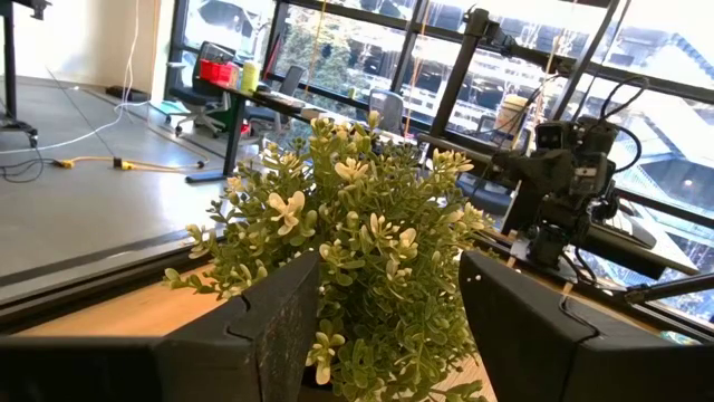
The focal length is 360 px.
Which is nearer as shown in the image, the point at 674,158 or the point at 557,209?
the point at 557,209

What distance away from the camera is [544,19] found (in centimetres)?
330.8

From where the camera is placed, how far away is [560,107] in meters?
1.009

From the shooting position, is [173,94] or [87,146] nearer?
[87,146]

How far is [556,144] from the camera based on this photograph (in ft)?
1.943

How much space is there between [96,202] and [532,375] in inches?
116.37

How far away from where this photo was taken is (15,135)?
296.2cm

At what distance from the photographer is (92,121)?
3713 mm

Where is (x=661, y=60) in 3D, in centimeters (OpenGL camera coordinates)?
(255.3, 121.6, -303.3)

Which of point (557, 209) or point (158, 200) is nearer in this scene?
point (557, 209)

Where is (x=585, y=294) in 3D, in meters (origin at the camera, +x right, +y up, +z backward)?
(0.428, -0.171, -0.682)

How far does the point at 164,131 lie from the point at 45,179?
1885 mm

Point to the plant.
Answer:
[357,257]

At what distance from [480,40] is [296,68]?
134.73 inches

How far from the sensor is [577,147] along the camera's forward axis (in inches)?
23.38

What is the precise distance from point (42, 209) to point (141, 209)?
0.522m

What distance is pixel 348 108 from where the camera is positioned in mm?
3949

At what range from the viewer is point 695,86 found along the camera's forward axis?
292.2cm
